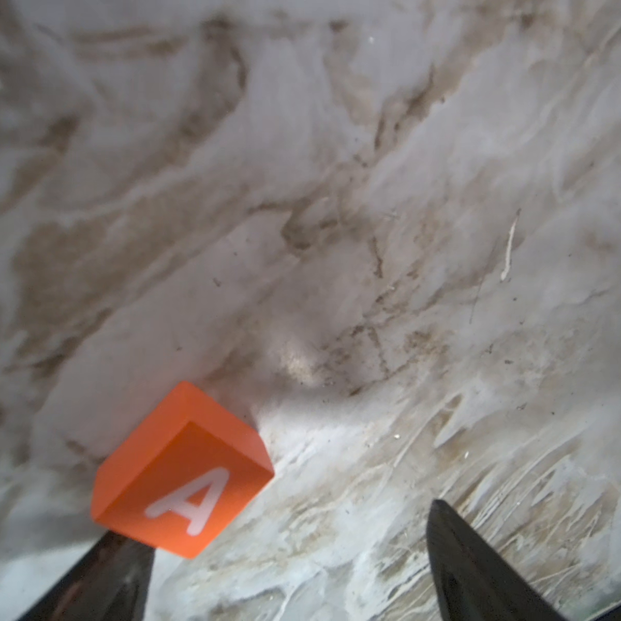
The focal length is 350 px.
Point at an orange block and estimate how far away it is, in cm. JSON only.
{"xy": [190, 467], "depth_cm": 7.6}
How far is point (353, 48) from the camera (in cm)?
6.8
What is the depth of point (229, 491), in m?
0.08
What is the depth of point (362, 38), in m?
0.07
